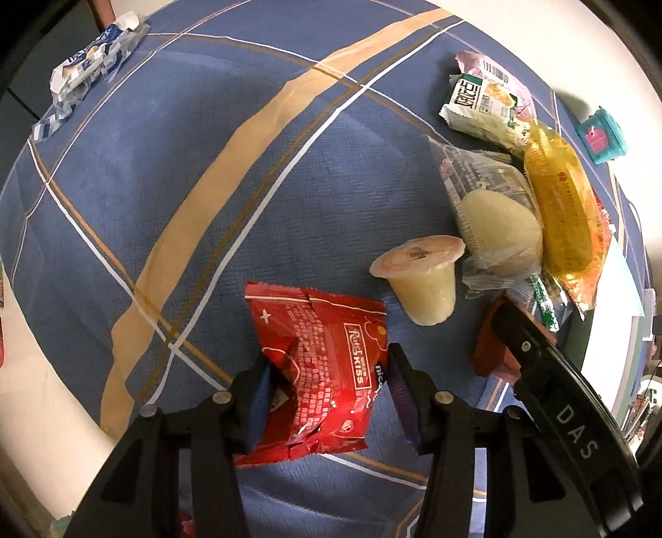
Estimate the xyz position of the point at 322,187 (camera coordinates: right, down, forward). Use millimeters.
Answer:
(-5, -56, 141)

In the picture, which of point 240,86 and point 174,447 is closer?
point 174,447

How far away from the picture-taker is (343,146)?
0.478 ft

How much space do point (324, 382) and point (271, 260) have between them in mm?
73

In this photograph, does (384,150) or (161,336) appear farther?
(384,150)

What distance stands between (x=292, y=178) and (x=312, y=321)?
89 mm

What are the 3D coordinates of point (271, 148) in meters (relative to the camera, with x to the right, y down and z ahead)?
(-0.036, -0.084, 0.140)

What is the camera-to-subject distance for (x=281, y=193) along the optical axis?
0.454 feet

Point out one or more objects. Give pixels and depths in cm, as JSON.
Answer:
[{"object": "red snack bag", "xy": [323, 368], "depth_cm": 8.9}, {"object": "jelly cup", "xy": [420, 282], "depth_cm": 10.8}, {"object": "blue plaid desk", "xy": [215, 174], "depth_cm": 13.5}]

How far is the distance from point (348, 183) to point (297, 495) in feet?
0.652

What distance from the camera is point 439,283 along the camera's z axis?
0.108 meters

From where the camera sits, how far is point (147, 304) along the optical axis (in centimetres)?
12.2

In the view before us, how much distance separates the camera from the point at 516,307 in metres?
0.116

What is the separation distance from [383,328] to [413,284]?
24 mm

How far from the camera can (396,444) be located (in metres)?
0.132

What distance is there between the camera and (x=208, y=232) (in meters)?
0.131

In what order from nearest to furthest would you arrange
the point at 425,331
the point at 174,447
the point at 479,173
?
the point at 174,447
the point at 479,173
the point at 425,331

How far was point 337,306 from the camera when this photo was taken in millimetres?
107
